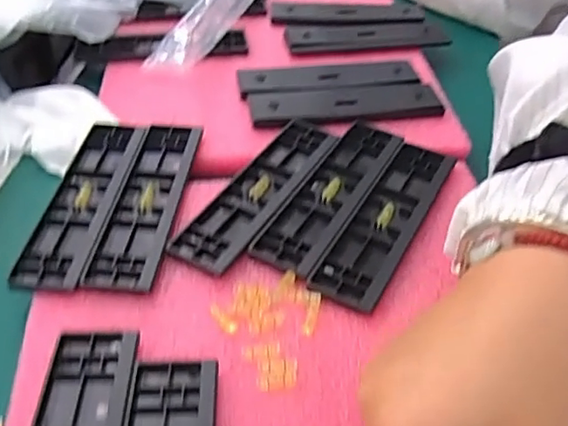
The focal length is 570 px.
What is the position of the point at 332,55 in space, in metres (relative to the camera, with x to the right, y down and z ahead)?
(0.046, -0.147, 0.532)

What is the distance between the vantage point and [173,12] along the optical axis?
0.578m

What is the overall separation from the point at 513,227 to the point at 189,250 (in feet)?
0.641

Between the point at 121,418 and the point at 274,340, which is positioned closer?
the point at 121,418

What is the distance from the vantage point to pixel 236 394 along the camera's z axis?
0.942 ft

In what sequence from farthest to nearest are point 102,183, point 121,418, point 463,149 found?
point 463,149
point 102,183
point 121,418

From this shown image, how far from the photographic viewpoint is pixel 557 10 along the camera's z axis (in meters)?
0.593

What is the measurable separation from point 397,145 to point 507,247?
20.9 cm

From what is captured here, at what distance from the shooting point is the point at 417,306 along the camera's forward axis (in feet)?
1.079

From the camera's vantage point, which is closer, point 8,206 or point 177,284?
point 177,284

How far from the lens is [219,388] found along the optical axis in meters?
0.290

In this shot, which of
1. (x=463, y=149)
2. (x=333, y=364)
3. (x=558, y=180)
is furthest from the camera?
(x=463, y=149)

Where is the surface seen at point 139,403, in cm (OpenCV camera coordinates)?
(-7.1, 9.3, 27.9)

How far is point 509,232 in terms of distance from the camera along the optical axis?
229mm

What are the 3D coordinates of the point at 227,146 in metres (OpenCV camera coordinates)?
(-0.043, -0.051, 0.436)

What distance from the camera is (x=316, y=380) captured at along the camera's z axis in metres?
0.294

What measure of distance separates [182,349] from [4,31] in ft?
1.085

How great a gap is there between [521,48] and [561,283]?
0.154 metres

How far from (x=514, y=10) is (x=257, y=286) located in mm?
445

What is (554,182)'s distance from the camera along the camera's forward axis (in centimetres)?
23.3

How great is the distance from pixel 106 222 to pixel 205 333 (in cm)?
10.9

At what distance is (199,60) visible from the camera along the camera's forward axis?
20.43 inches

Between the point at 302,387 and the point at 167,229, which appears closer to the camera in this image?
the point at 302,387
